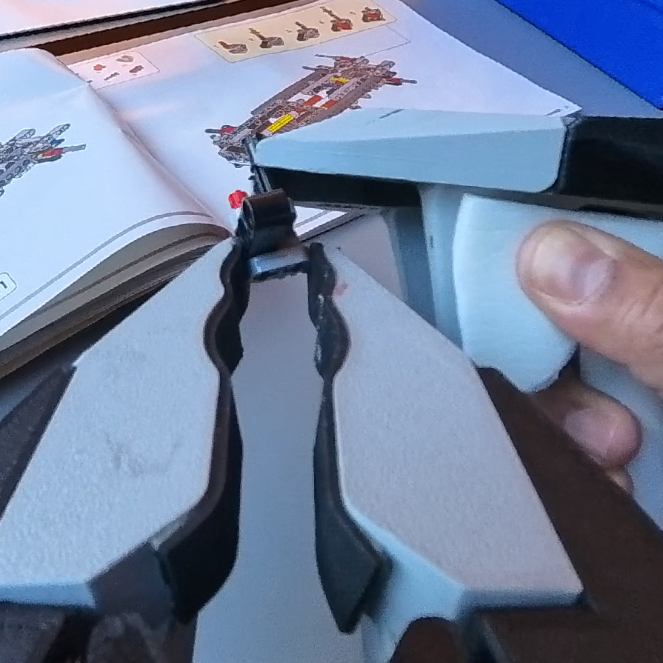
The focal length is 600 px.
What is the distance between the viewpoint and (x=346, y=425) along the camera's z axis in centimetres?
8.6

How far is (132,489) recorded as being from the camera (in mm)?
74

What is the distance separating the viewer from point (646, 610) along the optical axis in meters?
0.067

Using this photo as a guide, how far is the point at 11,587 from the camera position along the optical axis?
62 mm

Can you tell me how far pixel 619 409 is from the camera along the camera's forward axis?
15.5 cm

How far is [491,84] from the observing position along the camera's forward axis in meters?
0.389

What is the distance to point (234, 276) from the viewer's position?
0.391 feet

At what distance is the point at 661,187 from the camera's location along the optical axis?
12.6cm
